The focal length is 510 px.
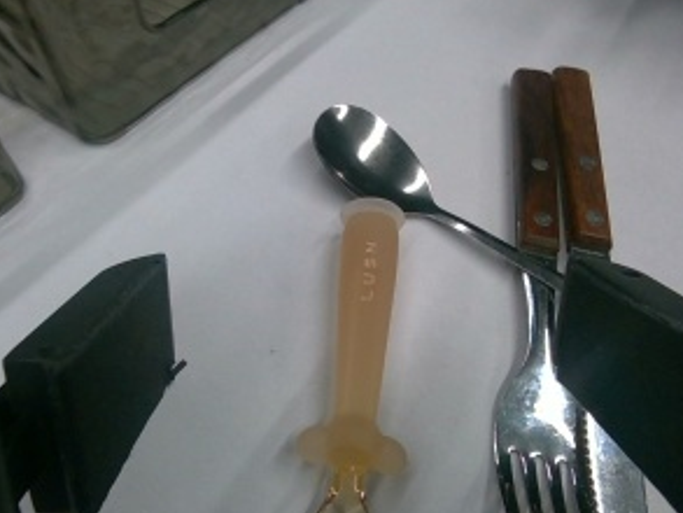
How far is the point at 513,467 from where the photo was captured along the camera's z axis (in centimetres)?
13.2

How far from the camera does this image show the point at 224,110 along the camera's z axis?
0.208 meters

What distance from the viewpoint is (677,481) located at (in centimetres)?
7.2

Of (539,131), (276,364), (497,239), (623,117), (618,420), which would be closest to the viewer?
(618,420)

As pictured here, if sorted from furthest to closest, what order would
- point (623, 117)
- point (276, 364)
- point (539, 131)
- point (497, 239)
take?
point (623, 117) → point (539, 131) → point (497, 239) → point (276, 364)

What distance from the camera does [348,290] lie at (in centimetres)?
14.6

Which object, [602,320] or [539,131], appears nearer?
[602,320]

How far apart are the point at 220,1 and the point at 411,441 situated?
0.184m

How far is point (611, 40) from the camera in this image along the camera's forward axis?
0.857ft

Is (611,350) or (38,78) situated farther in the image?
(38,78)

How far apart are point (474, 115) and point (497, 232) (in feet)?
0.208

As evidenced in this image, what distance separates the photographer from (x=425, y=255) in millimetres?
173

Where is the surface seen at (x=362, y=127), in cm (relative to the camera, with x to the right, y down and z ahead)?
(0.7, -4.7, 18.4)

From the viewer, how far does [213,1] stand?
0.203 meters

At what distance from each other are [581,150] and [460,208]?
53 mm

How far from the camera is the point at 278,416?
0.138 metres

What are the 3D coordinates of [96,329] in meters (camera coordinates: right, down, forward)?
(-0.035, 0.010, 0.070)

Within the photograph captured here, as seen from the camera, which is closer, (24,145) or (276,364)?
(276,364)

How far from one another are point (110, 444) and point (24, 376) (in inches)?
0.77

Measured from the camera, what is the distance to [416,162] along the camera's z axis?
18.8 centimetres

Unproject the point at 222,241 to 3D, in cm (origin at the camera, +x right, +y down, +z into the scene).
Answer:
(-4.0, -0.5, 17.0)

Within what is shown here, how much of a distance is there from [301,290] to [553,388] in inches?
3.11

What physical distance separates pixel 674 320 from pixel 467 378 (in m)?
0.082
